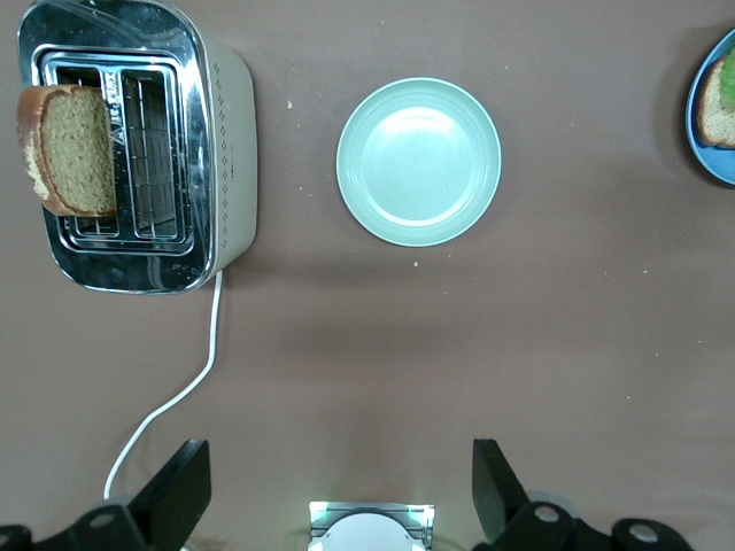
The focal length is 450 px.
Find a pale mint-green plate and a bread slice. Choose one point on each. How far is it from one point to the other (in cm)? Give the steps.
Pale mint-green plate: at (419, 144), depth: about 54.6 cm
Bread slice: at (62, 119), depth: about 34.6 cm
Gap in the image plane: about 30.5 cm
Depth gap = 54.6 - 34.6 = 20.0 cm
Total distance = sqrt(gap in the image plane^2 + depth gap^2) = sqrt(30.5^2 + 20.0^2) = 36.5 cm
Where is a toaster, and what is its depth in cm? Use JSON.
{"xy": [177, 91], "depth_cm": 36.5}
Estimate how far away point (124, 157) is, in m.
0.38
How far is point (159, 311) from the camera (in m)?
0.61
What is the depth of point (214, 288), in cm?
59.7
